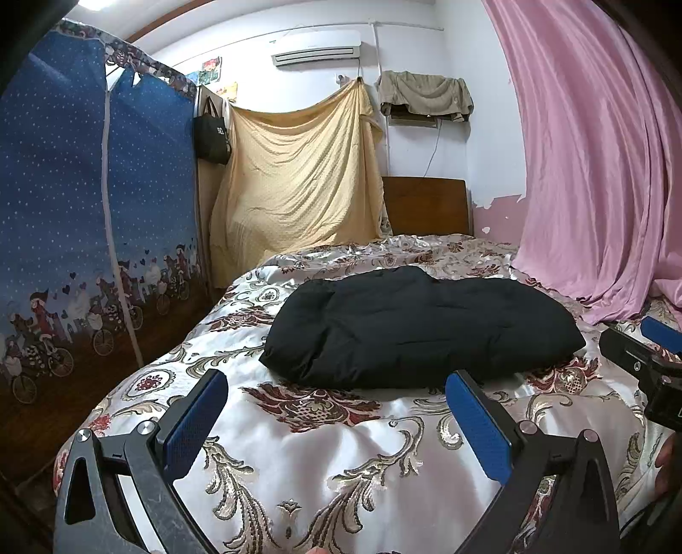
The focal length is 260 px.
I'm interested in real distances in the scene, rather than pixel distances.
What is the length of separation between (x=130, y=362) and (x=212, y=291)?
870mm

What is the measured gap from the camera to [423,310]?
1.181 feet

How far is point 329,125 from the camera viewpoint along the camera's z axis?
5.558 feet

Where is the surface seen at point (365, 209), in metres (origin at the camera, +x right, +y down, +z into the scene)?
(0.211, -0.651, 1.872)

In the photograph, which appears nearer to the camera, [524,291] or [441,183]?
[524,291]

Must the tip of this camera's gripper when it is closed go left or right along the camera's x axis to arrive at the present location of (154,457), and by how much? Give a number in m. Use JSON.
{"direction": "left", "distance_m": 0.051}

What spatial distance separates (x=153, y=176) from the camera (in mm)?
847

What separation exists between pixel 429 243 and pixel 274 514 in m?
1.744

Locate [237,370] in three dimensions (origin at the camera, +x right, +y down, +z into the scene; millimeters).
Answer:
(-138, 101, 335)

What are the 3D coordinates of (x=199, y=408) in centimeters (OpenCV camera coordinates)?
(-5.1, 4.1, 8.1)

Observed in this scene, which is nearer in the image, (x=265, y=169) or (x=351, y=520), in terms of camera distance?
(x=351, y=520)

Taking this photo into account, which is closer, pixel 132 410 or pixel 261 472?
pixel 261 472

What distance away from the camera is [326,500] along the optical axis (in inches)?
4.93

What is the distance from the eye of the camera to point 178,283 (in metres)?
1.068

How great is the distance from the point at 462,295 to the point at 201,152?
5.170 ft

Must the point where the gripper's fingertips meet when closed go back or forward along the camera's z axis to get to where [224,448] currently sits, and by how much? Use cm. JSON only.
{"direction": "forward", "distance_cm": 2.7}

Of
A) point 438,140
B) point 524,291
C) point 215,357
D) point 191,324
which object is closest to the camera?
point 215,357

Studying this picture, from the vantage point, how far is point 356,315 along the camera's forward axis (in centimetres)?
39.6

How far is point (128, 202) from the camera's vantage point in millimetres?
715

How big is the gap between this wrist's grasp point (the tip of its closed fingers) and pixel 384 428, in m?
0.110

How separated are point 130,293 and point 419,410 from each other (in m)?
0.993

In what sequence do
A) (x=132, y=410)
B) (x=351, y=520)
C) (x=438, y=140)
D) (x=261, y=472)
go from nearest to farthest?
(x=351, y=520), (x=261, y=472), (x=132, y=410), (x=438, y=140)

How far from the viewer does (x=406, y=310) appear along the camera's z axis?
368 mm

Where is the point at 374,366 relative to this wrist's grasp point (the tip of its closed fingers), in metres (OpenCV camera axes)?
(0.046, 0.052, 0.186)

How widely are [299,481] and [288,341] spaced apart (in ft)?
0.698

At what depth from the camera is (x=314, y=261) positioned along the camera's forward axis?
107.0 cm

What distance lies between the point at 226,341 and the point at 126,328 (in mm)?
668
